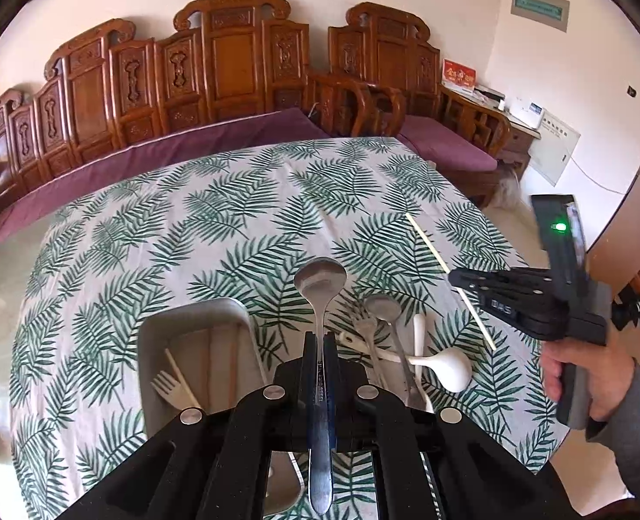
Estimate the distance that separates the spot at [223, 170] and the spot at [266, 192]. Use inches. 5.3 inches
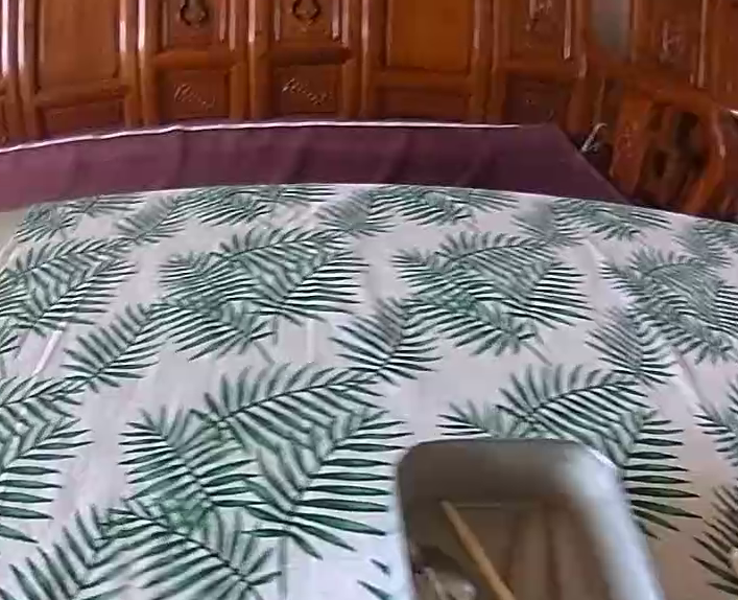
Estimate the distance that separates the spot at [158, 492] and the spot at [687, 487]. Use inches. 13.5 inches
